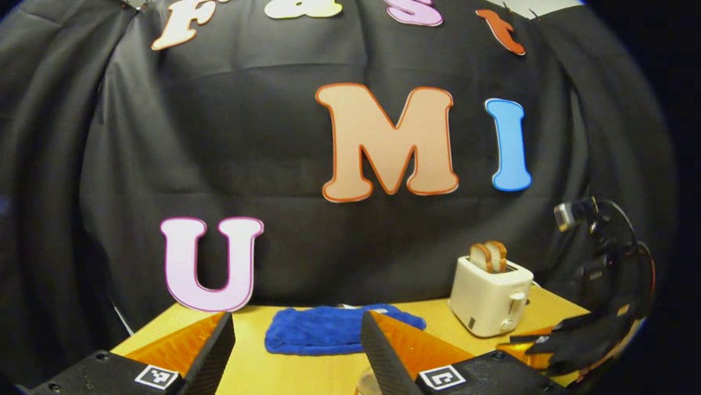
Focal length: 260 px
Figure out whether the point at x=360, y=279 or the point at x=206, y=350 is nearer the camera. The point at x=206, y=350
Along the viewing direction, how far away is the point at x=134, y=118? 49.0 cm
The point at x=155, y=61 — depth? 50.4 cm
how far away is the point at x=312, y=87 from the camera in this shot 54.3 cm
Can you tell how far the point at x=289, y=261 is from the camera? 56.6 cm
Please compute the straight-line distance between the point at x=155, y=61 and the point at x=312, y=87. 53.1 cm
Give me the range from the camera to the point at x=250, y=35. 54.2 cm
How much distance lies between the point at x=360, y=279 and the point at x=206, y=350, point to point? 53.6 cm
